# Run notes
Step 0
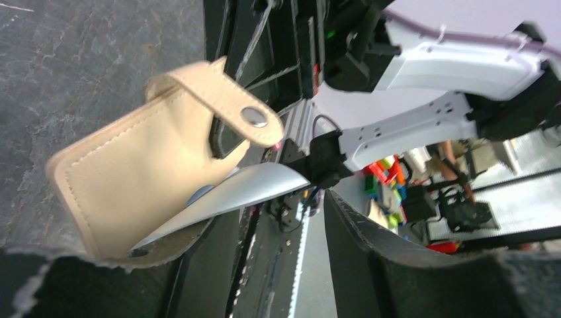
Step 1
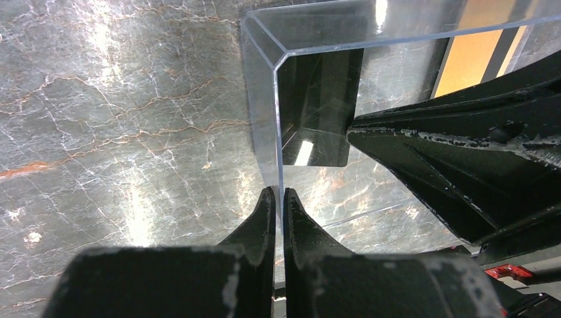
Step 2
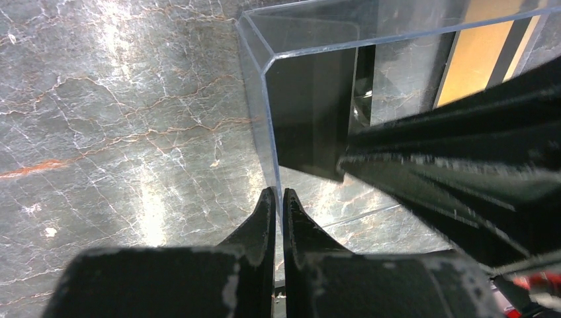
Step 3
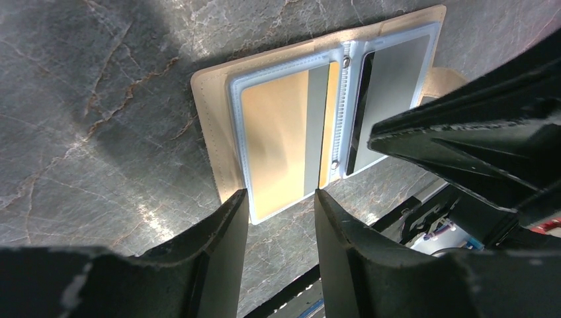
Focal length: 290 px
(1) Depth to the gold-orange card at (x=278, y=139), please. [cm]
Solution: 15.2cm
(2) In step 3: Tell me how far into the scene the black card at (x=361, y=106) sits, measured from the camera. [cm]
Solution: 17.3cm
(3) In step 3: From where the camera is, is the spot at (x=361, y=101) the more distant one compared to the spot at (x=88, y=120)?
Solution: yes
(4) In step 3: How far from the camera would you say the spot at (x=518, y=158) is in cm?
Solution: 13.2cm
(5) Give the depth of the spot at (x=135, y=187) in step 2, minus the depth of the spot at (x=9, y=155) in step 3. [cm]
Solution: 8.1cm
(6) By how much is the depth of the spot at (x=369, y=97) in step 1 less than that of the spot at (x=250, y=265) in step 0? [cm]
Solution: 25.7cm
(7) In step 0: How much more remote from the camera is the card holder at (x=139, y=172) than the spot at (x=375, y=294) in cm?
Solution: 3.8cm
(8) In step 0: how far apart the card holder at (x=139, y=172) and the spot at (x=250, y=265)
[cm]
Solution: 37.7cm
